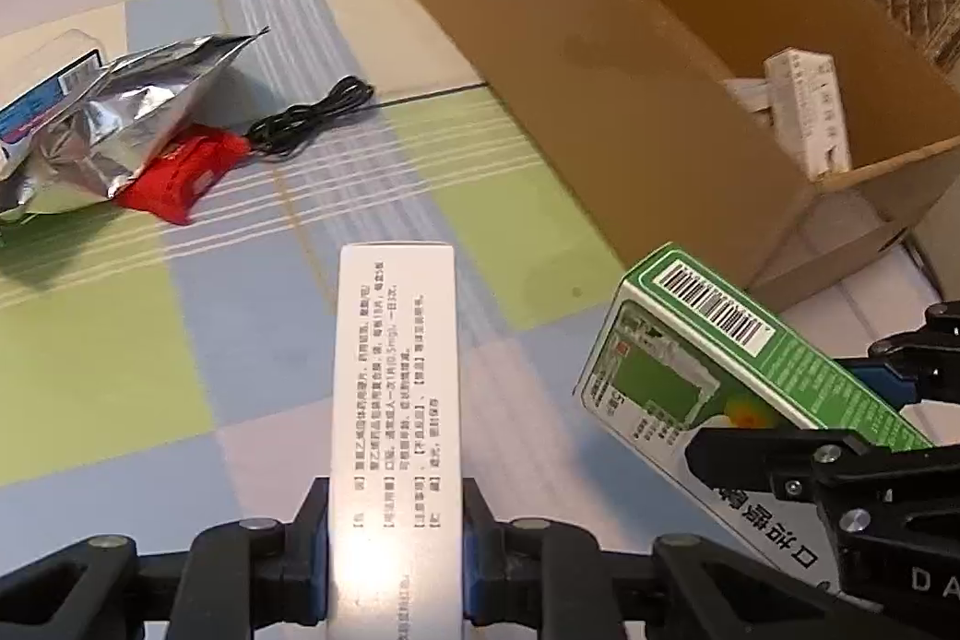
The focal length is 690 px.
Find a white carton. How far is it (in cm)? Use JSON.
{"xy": [393, 432], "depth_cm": 12.5}
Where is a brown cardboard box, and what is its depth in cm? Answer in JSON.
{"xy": [608, 53], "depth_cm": 30.0}
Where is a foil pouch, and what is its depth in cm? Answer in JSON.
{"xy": [96, 141], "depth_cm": 31.9}
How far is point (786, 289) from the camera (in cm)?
30.7
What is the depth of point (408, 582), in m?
0.112
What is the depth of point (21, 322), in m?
0.307
